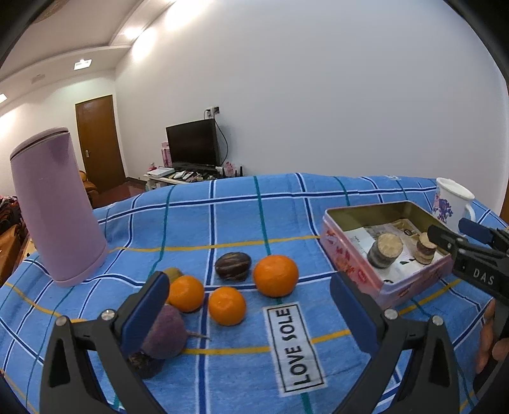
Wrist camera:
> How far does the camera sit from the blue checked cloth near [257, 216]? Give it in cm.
30.3
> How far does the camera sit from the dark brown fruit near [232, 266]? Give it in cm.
20.3
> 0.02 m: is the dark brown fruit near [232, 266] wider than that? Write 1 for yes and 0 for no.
1
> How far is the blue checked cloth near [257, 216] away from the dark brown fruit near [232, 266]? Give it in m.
0.117
